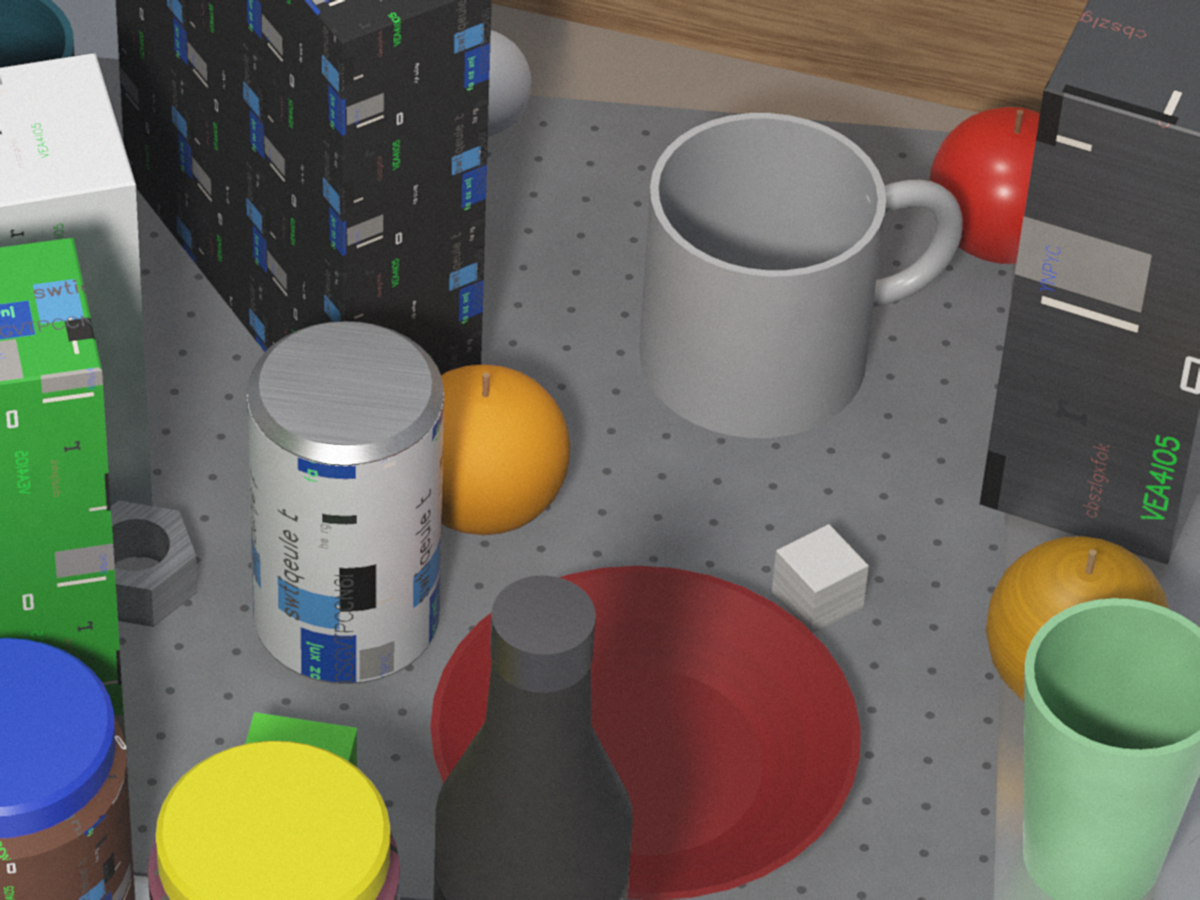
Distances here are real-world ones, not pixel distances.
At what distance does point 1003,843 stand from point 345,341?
0.284 m

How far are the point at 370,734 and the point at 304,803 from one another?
20.2 cm

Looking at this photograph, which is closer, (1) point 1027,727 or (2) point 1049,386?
(1) point 1027,727

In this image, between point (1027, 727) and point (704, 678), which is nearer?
point (1027, 727)

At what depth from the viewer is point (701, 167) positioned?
1613 mm

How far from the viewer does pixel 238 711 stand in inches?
59.48

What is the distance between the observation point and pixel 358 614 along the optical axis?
1489mm

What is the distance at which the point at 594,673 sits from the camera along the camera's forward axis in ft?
4.998

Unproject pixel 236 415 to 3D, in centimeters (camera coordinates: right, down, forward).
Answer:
(-13.5, -1.3, 160.7)

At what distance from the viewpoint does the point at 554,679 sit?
124.3 centimetres

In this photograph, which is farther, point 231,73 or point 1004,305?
point 1004,305

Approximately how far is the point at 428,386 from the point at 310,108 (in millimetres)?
114

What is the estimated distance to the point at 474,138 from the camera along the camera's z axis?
1.518m

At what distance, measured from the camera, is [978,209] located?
164.2cm

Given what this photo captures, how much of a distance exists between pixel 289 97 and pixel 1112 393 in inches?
12.09

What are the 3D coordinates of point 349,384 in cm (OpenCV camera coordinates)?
(-8.4, -2.2, 145.2)

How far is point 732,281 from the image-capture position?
155.3 centimetres
